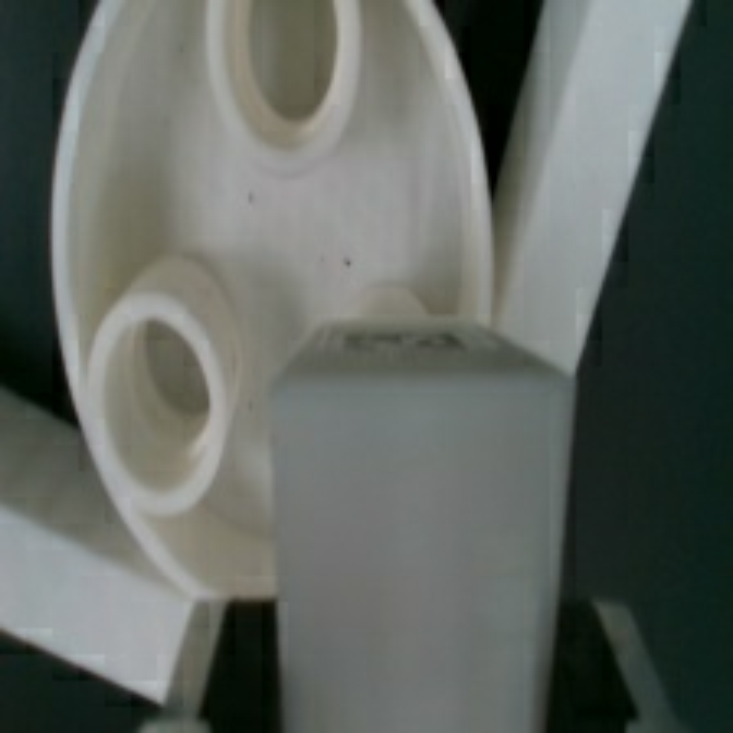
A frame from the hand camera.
[request] How far into the scene is the seat at column 368, row 230, counting from the camera, in millimetres? No need to be exact. Digits only.
[reply] 142
[request] Tell me the distance from the viewpoint to the spot at column 413, row 237. Use millimetres. No need to be exact. Digits only.
[reply] 143
[request] What's the distance from my viewpoint to the spot at column 67, row 381, in millimetres? No need to be exact. Digits only.
[reply] 154
